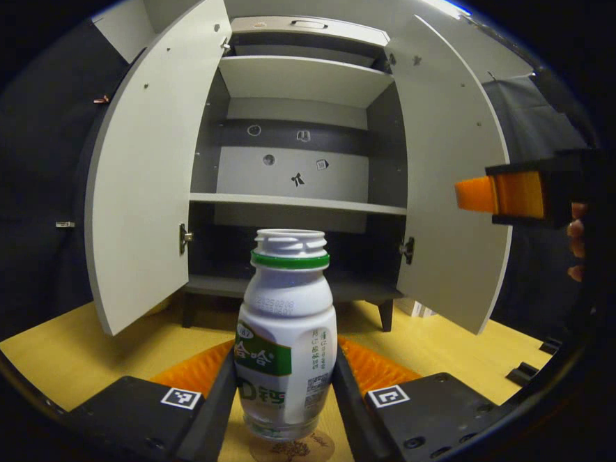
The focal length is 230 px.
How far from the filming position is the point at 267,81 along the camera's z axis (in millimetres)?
552

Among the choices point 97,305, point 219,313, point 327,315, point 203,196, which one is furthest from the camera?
point 219,313

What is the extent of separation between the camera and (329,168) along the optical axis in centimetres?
71.0

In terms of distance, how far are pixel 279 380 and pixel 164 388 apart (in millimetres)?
55

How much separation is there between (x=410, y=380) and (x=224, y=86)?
2.703 feet

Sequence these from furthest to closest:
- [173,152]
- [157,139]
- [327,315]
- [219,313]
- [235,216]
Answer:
[235,216]
[219,313]
[173,152]
[157,139]
[327,315]

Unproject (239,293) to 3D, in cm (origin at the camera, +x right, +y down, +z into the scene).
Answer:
(-13.7, 14.5, 42.1)

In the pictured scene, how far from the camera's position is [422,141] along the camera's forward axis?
39.5cm

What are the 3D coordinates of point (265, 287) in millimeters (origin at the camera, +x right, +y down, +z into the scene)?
(-19, 29, 97)

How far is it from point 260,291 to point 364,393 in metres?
0.074

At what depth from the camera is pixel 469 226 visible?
0.288 metres

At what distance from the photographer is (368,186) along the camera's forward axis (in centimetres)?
73.4

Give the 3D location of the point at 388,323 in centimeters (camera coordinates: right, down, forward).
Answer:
(21.7, 27.0, 51.1)

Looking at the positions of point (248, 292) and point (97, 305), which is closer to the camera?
point (248, 292)

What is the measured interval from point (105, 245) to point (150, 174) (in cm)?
13.7

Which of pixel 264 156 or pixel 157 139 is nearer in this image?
pixel 157 139

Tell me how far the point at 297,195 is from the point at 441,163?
1.502 ft

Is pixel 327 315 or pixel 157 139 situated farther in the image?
pixel 157 139

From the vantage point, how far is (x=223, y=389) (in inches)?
2.96

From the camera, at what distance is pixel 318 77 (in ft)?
1.730

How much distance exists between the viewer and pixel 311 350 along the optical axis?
0.092m

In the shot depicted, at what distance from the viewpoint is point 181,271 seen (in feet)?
1.233

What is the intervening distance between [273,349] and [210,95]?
2.058 feet
